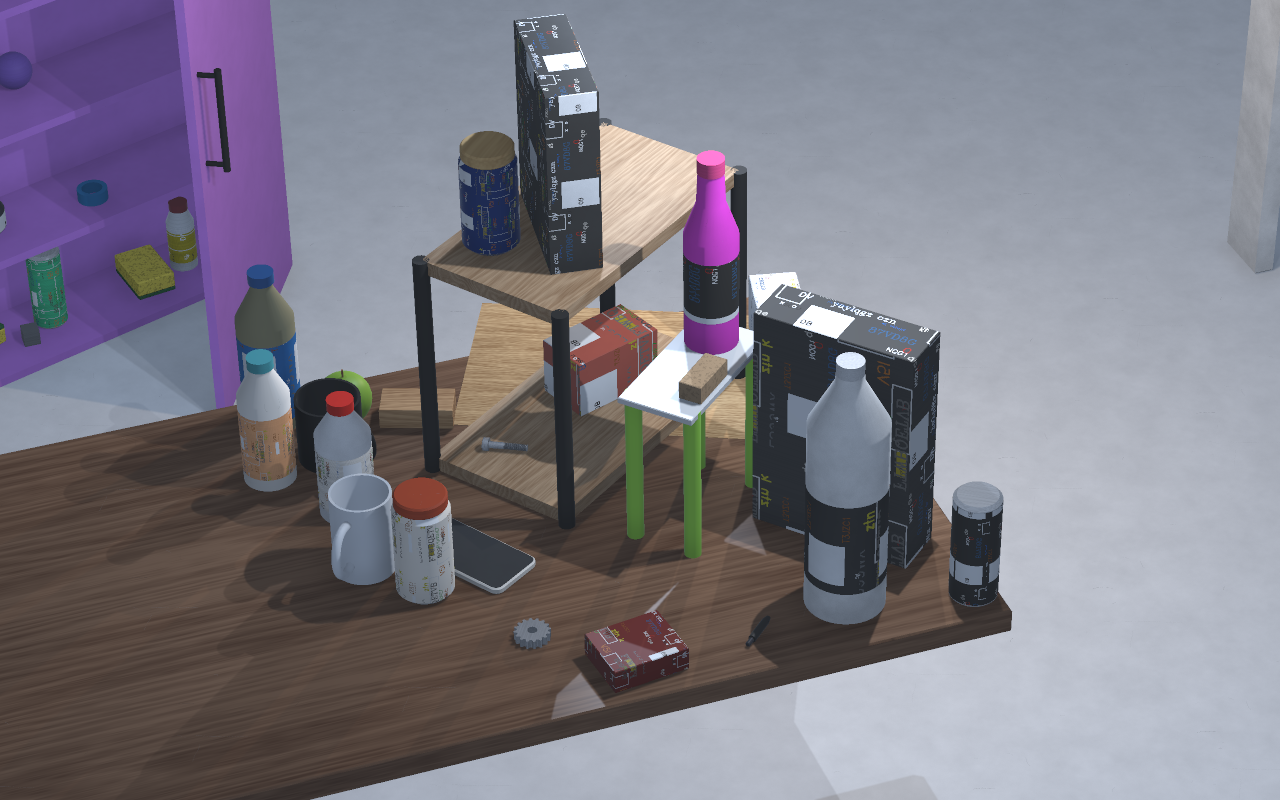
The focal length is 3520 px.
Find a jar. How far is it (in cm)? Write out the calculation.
Position in the image: (422, 541)
Edges: (419, 478), (426, 603)
Size in the image = sqrt((426 - 419)^2 + (603 - 478)^2) = 125 px
True size ≈ 13.8 cm
Depth = focal length * true size / size in the image = 3520 * 13.8 / 125 = 388.6 cm
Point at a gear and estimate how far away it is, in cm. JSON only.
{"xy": [532, 633], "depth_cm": 370.9}
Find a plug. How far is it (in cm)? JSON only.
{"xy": [758, 630], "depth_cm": 371.0}
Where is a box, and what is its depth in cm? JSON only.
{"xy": [803, 376], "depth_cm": 373.2}
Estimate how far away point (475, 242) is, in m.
3.79
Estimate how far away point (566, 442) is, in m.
3.80
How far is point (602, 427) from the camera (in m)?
3.99
